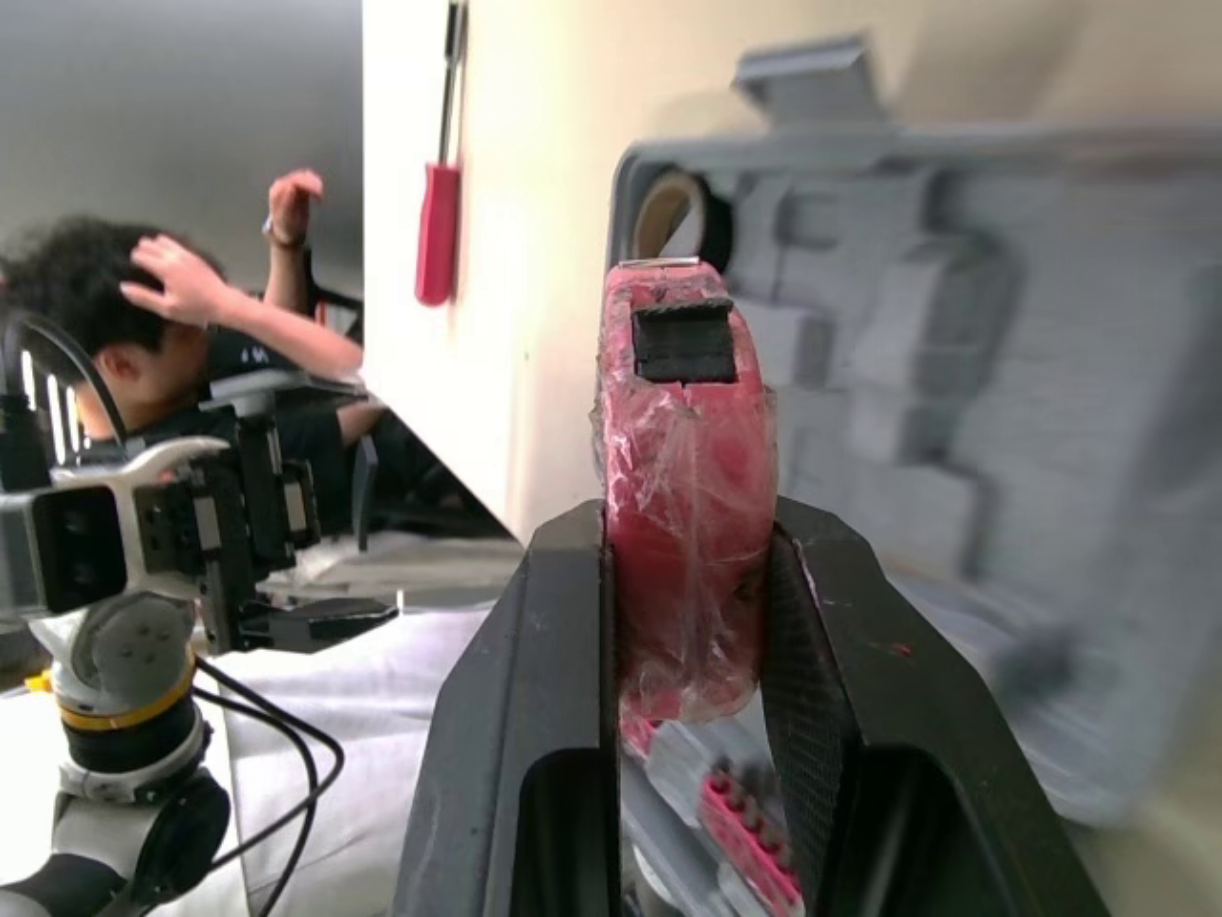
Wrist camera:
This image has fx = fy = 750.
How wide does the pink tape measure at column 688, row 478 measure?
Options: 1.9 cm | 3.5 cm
1.9 cm
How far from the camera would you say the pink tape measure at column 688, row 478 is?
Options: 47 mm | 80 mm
80 mm
